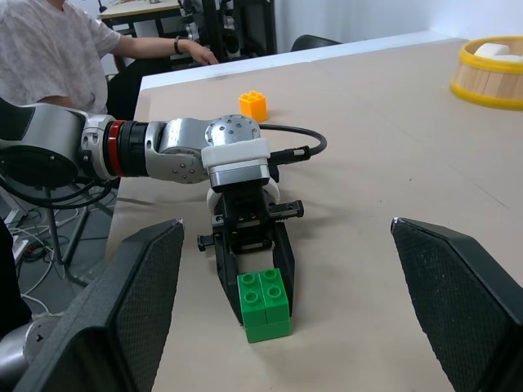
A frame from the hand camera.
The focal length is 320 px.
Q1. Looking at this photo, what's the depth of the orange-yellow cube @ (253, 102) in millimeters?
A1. ~511 millimeters

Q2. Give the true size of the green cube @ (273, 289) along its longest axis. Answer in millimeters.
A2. ~37 millimeters

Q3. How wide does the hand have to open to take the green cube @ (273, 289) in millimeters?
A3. ~15 millimeters

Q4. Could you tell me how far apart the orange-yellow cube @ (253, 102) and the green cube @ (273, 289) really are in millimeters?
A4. ~358 millimeters

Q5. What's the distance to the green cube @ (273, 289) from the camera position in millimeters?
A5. ~225 millimeters

